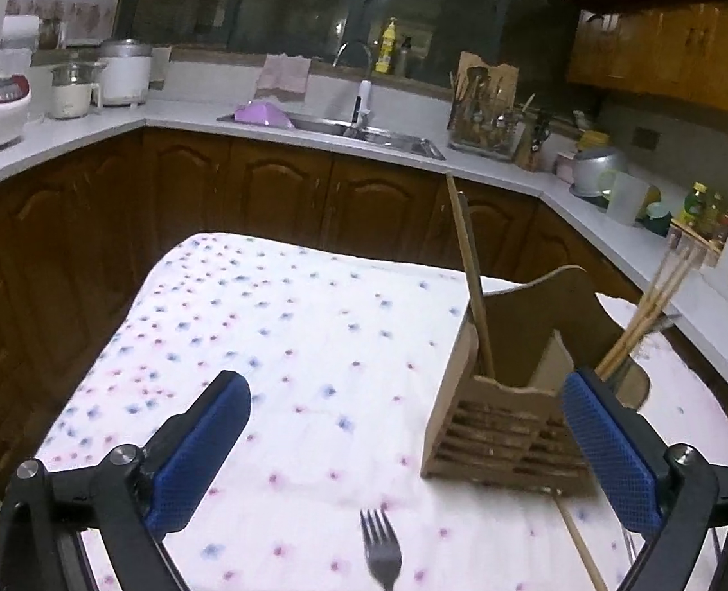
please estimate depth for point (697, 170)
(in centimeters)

101.1 centimeters.

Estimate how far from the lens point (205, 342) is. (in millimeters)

392 millimeters.

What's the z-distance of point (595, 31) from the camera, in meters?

1.265 meters.

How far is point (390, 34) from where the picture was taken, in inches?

57.2 inches.

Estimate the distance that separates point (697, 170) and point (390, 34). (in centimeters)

138.8 centimeters.

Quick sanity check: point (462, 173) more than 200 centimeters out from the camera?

No.

